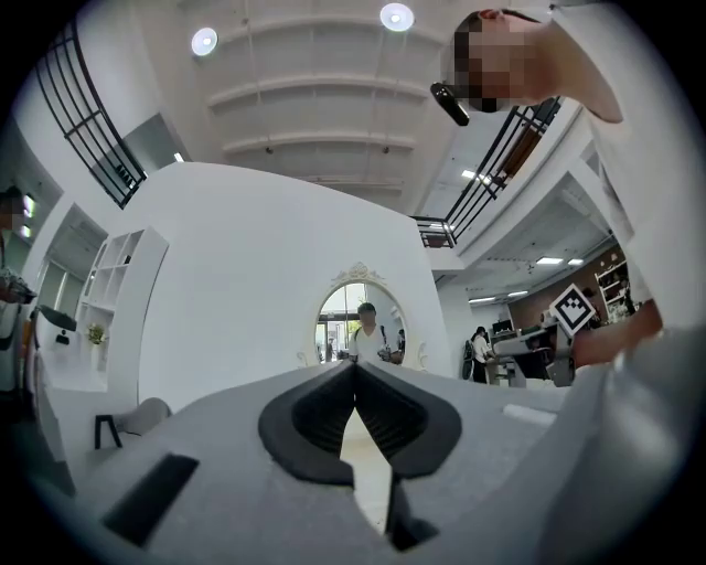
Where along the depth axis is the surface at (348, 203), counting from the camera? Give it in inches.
46.0 inches.
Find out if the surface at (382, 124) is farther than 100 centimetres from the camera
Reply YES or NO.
YES.
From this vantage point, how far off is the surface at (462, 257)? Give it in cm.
295.3 centimetres.
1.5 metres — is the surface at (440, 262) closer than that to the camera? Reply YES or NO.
NO.
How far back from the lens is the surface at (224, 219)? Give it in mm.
1034 millimetres.
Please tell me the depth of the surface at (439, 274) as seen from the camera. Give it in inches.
120.2 inches.
